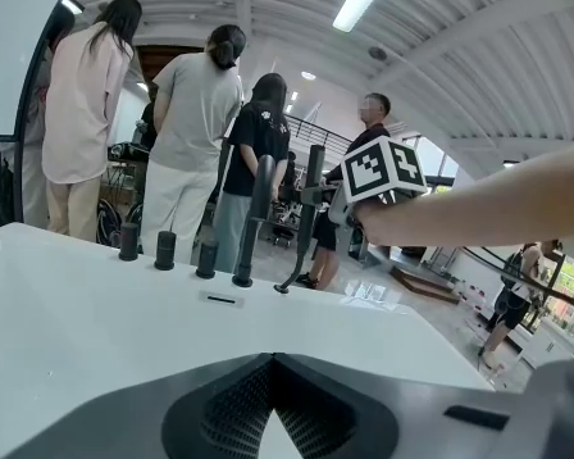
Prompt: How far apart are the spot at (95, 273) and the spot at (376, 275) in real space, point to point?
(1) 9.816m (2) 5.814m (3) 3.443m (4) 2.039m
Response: 3

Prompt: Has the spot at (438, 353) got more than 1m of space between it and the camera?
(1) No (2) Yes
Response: 1

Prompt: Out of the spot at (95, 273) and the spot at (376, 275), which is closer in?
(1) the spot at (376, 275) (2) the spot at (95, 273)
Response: 2

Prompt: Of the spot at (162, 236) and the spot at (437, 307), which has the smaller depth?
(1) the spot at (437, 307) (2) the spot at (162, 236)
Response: 2

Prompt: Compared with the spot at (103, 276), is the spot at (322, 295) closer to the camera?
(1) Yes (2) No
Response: 2

